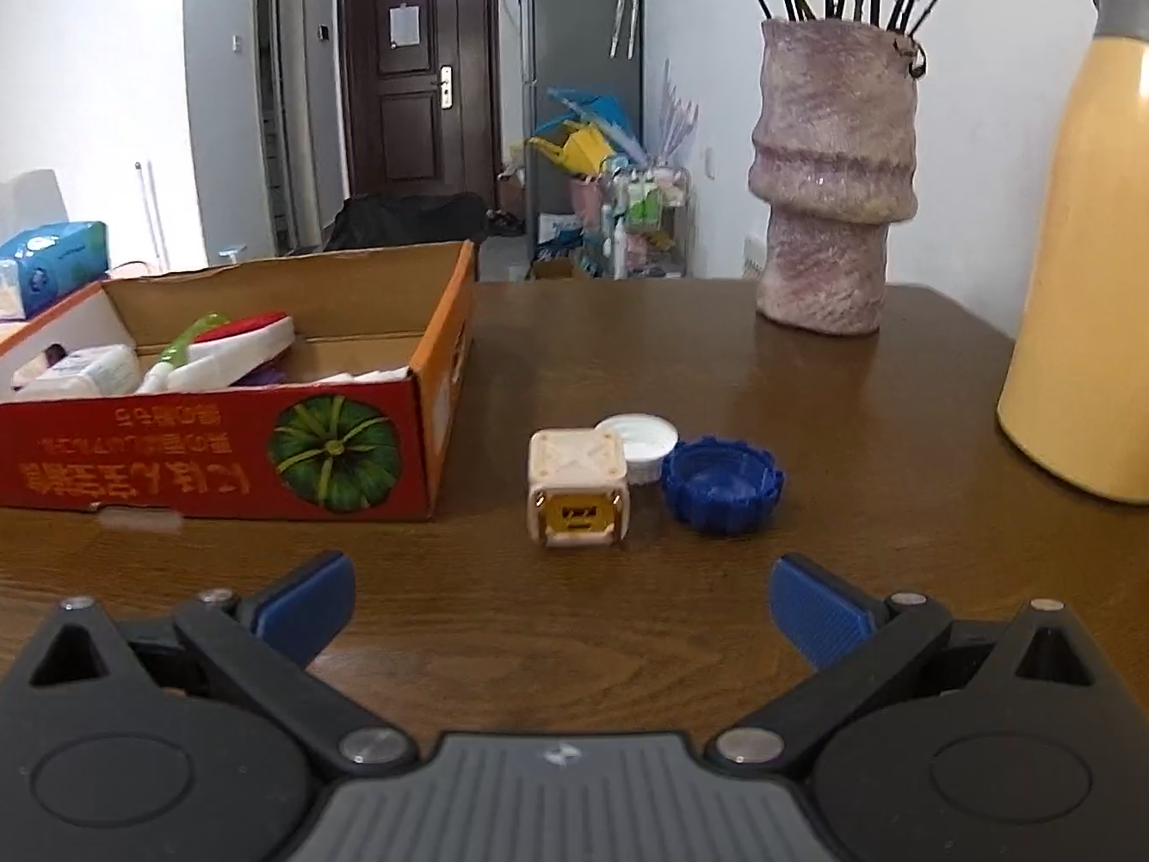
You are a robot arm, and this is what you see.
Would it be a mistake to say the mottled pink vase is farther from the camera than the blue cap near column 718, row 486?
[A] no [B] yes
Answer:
A
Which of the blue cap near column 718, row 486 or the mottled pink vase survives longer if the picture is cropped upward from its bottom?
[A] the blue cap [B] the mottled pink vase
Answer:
B
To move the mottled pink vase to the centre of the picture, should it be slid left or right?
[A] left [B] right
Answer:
A
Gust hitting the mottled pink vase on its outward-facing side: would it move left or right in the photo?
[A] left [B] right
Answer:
A
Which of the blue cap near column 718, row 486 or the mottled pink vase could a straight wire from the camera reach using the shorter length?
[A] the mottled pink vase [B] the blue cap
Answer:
B
